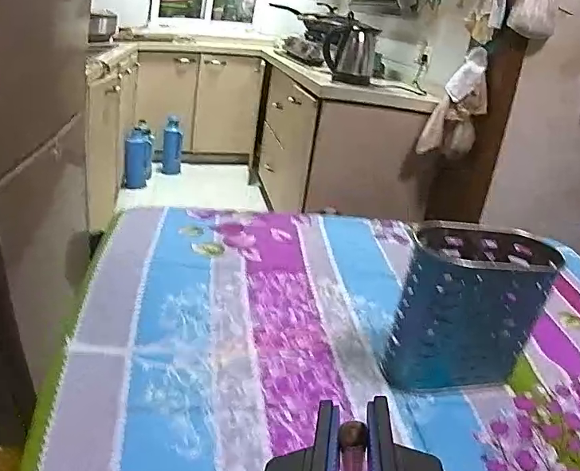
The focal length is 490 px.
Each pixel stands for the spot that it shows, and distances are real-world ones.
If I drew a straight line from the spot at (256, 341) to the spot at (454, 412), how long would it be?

About 0.20 meters, straight-line.

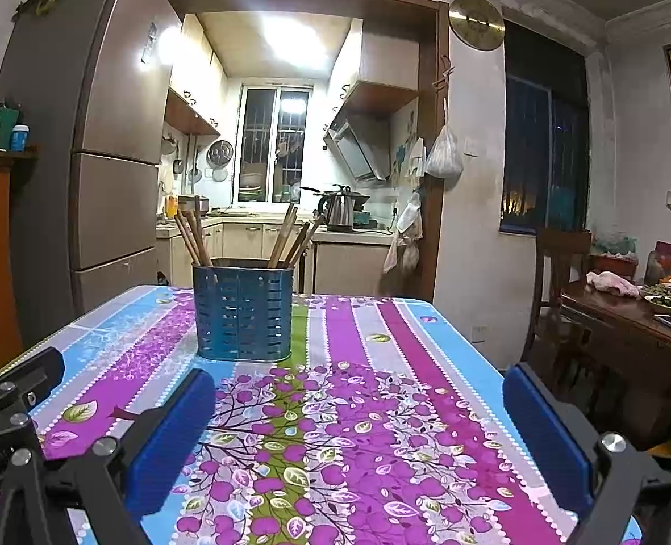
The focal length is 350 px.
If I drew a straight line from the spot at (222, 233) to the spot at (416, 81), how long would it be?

About 2.22 meters, straight-line.

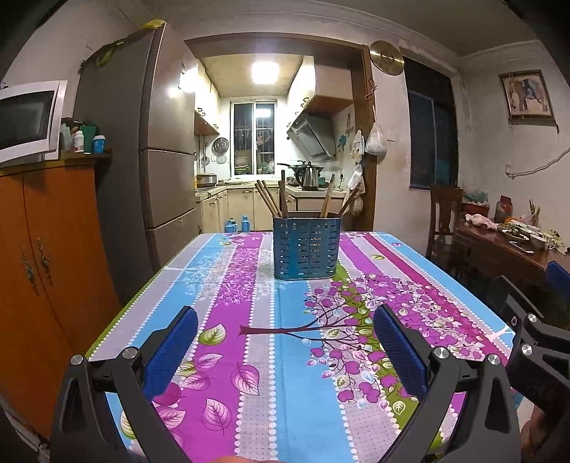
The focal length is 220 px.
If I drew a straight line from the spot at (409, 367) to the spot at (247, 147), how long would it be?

About 3.91 meters, straight-line.

